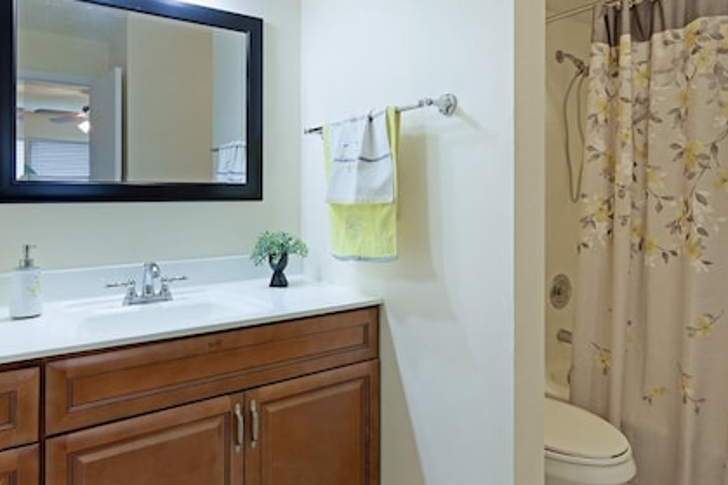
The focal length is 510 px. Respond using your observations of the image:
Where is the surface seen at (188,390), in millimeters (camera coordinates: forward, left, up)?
(1394, 463, -384)

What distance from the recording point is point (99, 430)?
50.2 inches

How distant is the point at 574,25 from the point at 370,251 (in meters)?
1.83

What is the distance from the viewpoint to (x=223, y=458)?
1454 mm

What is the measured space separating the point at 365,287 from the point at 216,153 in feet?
2.61

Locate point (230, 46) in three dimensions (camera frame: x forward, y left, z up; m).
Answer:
(2.00, 0.54, 0.79)

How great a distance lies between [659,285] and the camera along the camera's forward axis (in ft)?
6.57

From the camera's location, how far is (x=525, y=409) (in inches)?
52.7

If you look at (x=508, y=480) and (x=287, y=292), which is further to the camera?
(x=287, y=292)

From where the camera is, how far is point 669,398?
2024 millimetres

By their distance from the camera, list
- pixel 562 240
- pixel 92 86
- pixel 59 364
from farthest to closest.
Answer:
1. pixel 562 240
2. pixel 92 86
3. pixel 59 364

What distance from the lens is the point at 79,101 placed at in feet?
5.58

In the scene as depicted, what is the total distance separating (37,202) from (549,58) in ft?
7.77

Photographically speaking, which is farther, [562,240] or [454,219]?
[562,240]

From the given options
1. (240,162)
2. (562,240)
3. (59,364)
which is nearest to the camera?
(59,364)

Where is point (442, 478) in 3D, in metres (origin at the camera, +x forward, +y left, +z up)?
(1.55, -0.23, -0.67)

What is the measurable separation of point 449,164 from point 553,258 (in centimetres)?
154

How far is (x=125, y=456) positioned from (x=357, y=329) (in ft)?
2.39

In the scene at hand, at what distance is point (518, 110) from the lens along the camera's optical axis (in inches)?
49.6

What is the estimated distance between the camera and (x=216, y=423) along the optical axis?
144 centimetres

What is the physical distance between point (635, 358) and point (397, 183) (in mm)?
1299

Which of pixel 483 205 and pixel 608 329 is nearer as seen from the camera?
pixel 483 205

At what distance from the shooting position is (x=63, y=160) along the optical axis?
5.55ft
